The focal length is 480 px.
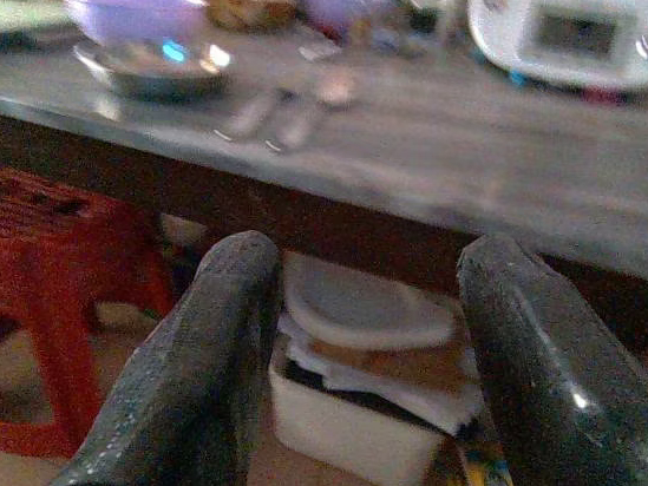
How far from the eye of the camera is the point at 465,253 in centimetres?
9.8

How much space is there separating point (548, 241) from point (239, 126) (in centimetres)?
24.2

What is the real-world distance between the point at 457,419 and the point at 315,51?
0.572 m

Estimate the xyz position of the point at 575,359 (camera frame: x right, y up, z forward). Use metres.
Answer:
(0.033, -0.015, 0.061)

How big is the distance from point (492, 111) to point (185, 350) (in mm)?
492

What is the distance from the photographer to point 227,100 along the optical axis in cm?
42.5

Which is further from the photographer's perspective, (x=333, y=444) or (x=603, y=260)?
(x=333, y=444)

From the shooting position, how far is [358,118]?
42.1cm

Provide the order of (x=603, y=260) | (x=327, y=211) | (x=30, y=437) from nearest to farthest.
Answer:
(x=603, y=260)
(x=327, y=211)
(x=30, y=437)

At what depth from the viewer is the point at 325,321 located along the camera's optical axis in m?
0.788

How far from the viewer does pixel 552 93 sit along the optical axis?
572mm

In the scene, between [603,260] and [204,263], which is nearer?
[204,263]

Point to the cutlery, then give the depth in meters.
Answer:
[296,127], 0.386 meters

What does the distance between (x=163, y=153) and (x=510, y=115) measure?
34.3 centimetres

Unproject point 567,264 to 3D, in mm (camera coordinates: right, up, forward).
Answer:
(157, -14, 303)

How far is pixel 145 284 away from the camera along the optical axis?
86.6cm

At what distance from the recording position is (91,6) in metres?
0.463

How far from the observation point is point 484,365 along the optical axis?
3.43 inches
